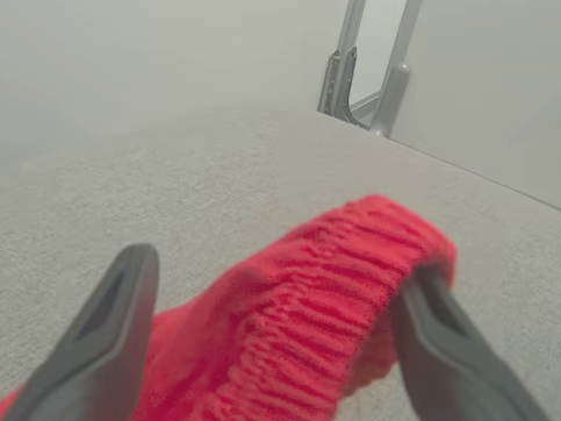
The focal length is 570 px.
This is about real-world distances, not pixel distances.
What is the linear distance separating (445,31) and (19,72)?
710mm

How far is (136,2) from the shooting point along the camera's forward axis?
743 millimetres

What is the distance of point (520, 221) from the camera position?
0.438 metres

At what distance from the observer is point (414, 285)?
92mm

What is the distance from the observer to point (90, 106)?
29.87 inches

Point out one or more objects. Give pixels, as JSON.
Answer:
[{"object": "gathered red elastic waistband", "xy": [280, 335]}]

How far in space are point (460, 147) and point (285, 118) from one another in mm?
630

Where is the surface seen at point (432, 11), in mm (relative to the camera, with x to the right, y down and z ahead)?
(270, -353, 1013)

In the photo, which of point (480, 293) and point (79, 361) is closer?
point (79, 361)

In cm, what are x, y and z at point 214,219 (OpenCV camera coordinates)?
(-4.0, 0.5, 35.1)

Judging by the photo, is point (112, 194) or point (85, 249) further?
point (112, 194)

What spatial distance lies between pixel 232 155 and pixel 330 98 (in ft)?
2.675

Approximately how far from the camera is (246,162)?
433mm

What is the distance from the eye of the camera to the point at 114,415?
80mm

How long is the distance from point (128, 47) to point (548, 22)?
66.0 centimetres

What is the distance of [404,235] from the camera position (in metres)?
0.099

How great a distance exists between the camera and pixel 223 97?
0.971 m

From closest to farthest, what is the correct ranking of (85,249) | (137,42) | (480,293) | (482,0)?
(85,249)
(480,293)
(137,42)
(482,0)
